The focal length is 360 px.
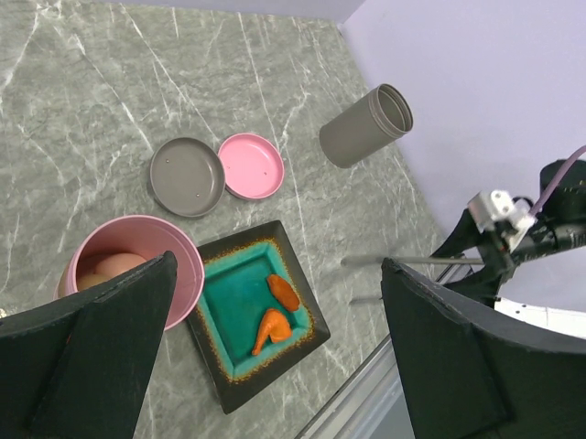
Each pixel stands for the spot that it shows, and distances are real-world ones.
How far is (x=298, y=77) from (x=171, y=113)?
327 mm

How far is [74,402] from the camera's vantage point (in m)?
0.082

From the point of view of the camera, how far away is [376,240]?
2.473 ft

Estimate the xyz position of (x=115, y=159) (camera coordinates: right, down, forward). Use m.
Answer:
(-0.234, -0.083, 0.474)

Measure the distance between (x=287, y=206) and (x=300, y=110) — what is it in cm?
22.9

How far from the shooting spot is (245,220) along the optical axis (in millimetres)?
569

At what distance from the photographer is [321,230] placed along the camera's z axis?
0.667 m

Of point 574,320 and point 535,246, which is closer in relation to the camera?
point 535,246

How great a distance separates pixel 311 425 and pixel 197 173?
410 mm

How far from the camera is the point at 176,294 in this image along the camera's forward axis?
0.349 m

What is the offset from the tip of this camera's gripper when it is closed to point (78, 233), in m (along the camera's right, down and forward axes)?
(-0.246, -0.004, 0.270)

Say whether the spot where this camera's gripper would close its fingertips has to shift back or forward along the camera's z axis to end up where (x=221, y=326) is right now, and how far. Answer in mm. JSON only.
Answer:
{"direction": "forward", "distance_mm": 329}

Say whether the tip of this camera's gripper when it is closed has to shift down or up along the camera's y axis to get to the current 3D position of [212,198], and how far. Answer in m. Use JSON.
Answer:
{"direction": "up", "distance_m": 0.053}

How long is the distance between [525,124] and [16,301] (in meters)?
0.935

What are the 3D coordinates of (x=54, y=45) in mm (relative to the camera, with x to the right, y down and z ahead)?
(-315, -234, 470)

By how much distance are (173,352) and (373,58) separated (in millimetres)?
867

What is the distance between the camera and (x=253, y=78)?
68.0cm

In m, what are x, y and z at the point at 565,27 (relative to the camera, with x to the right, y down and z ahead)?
(0.521, -0.370, 0.677)

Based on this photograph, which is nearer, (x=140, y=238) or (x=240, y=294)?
(x=140, y=238)

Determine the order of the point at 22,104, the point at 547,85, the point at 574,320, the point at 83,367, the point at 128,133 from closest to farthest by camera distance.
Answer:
the point at 83,367 → the point at 22,104 → the point at 128,133 → the point at 574,320 → the point at 547,85

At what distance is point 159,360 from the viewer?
43.0 centimetres

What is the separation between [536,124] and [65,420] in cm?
92.2

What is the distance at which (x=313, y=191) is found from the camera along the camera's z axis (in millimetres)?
685

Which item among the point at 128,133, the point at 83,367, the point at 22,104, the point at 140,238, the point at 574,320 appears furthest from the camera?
the point at 574,320

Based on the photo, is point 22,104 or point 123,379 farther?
point 22,104

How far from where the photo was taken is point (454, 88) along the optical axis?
0.841 meters

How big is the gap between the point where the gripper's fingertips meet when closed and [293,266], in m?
0.429
